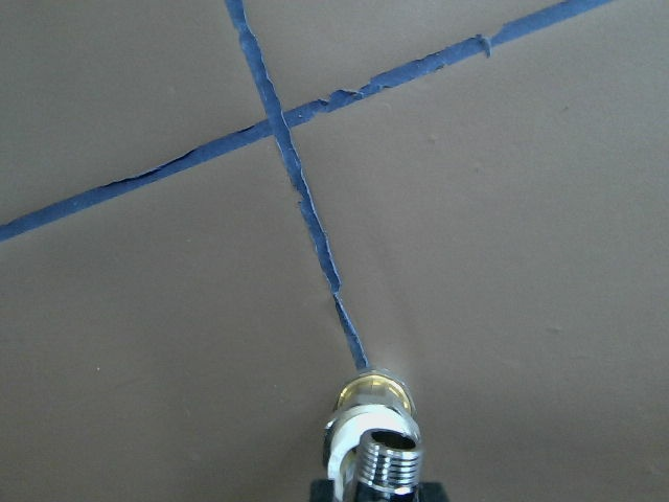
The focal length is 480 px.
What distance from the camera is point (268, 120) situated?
0.29 meters

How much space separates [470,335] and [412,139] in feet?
0.38

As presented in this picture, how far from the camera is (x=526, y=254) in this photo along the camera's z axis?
27.3 centimetres

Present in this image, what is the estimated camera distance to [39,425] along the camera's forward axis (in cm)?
30.3

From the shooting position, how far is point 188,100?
29.2 centimetres

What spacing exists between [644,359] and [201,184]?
0.27 m

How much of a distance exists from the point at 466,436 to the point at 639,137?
7.59 inches

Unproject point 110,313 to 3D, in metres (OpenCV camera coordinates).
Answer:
(-0.139, 0.039, 0.298)

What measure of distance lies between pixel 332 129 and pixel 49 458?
27.0 centimetres

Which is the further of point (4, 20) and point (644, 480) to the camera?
point (4, 20)

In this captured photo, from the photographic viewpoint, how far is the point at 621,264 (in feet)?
0.88

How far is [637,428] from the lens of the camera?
0.874 feet

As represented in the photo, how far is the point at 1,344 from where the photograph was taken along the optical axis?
0.30m

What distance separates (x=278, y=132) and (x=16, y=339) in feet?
0.69

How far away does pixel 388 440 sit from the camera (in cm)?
15.0

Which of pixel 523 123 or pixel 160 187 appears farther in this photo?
pixel 160 187

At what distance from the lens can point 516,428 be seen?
27.3 centimetres

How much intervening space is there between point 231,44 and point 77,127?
0.357 feet

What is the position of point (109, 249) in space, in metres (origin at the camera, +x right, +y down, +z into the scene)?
(-0.140, 0.000, 0.298)

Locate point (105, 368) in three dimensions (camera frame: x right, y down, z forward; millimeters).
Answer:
(-143, 74, 299)
